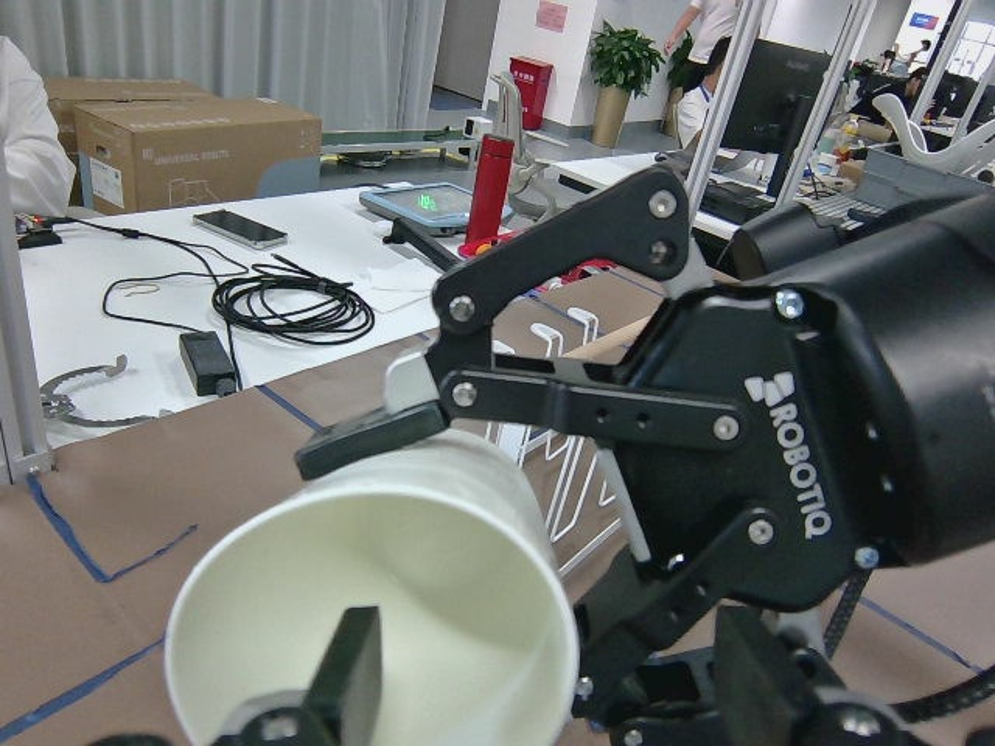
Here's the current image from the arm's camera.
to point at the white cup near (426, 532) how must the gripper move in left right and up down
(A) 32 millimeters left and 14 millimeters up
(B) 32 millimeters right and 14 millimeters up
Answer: A
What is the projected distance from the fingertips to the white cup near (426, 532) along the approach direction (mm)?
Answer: 29 millimeters
